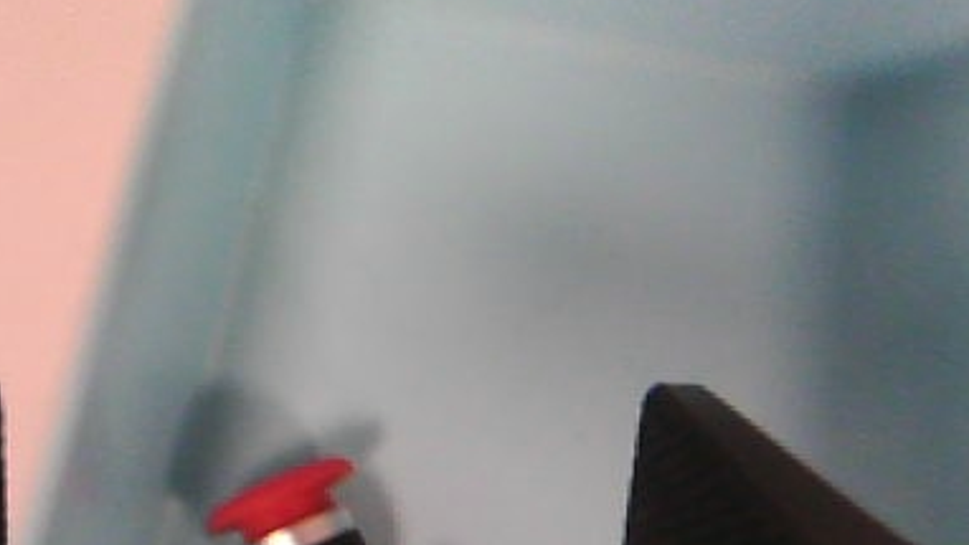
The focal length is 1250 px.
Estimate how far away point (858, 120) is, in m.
0.362
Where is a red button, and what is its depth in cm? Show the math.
Location: (287, 495)
Edge pixels: (211, 531), (354, 470)
Size in pixels = sqrt((354 - 211)^2 + (531 - 470)^2) = 155 px
Real size ≈ 3.7 cm
Depth = focal length * real size / size in pixels = 1250 * 3.7 / 155 = 29.8 cm
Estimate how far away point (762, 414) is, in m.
0.336
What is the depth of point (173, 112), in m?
0.256
